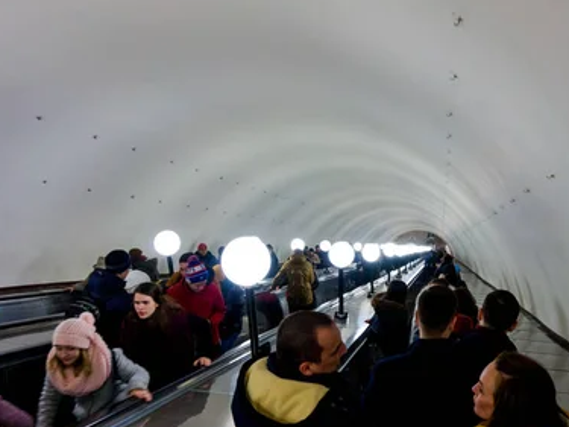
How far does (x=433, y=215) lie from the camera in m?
25.6

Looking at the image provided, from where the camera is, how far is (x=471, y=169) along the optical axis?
384 inches

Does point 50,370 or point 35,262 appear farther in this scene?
point 35,262

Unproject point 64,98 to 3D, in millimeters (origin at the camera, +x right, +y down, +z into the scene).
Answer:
(-2976, -1563, 7782)

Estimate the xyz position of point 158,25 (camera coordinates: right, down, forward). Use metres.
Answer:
(-1.45, -2.16, 6.56)

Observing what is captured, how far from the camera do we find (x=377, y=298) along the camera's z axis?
5549mm

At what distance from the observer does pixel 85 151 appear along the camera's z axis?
954 cm

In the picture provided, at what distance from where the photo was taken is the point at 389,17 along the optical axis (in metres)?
5.45

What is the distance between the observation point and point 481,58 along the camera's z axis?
490cm

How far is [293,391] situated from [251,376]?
0.20 m

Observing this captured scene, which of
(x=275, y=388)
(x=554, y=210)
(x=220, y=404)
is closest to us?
(x=275, y=388)

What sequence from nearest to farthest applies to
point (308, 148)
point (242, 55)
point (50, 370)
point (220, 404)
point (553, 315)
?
point (50, 370)
point (220, 404)
point (242, 55)
point (553, 315)
point (308, 148)

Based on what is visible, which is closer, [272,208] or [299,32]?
[299,32]

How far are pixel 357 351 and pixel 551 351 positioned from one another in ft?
12.6

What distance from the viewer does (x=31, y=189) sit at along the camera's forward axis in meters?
9.52

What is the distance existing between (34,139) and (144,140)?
2.18m

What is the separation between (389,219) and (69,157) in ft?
86.7

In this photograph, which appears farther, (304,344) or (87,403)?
(87,403)

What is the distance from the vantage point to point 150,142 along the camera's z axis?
10427mm

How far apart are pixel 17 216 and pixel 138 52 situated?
429cm

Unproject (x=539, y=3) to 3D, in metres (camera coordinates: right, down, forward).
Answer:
(1.59, -1.31, 3.49)

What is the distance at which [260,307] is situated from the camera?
933cm

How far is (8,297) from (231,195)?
710 cm
